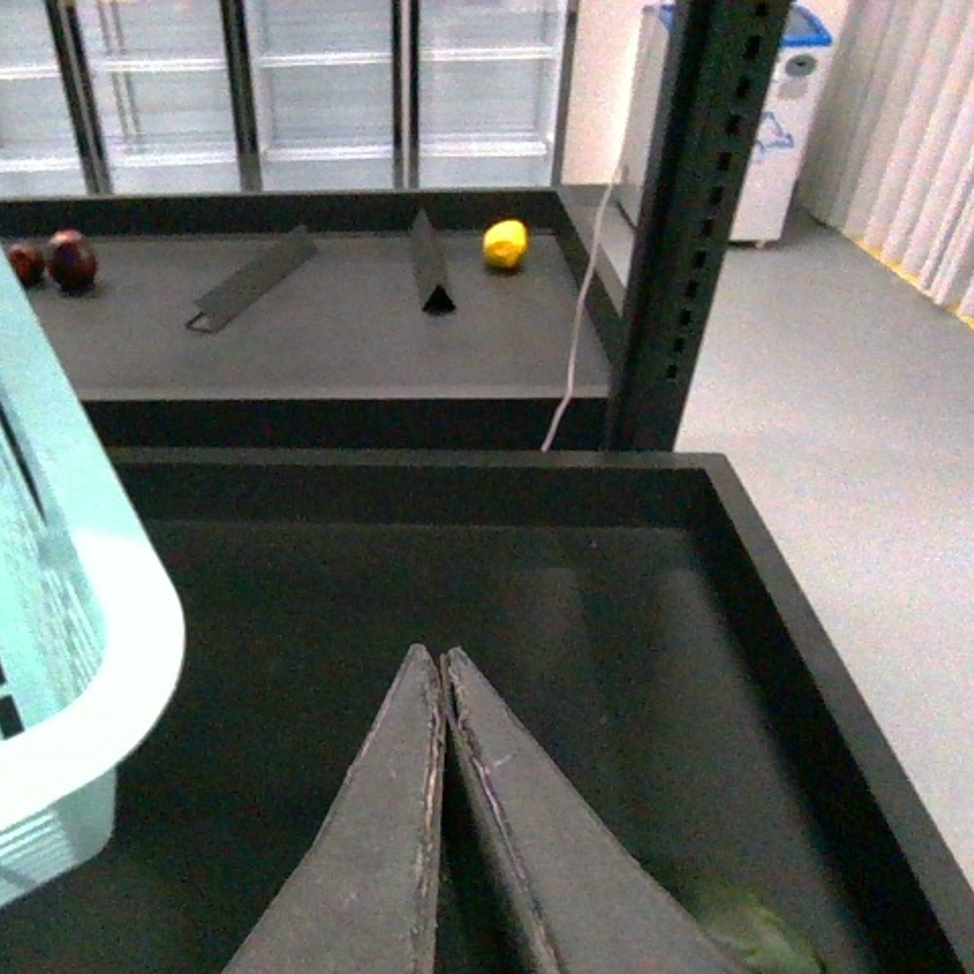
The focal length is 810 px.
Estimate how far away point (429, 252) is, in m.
1.237
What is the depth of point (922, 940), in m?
0.416
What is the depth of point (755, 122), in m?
0.579
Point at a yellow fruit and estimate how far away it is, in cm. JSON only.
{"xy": [506, 238], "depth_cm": 122.9}
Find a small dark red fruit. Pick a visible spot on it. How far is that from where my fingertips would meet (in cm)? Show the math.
Where the fingertips would meet: pixel (433, 678), depth ≈ 10.0 cm
Small dark red fruit: pixel (74, 262), depth ≈ 123.1 cm
Ahead = object depth - fingertip depth = 123.1 - 10.0 = 113.1 cm
Right of the fingertips ≈ -46.0 cm
Down from the fingertips ≈ -38.1 cm
Total distance = √(ahead² + right² + down²) = √(113.1² + (-46.0)² + (-38.1)²) = 127.9 cm
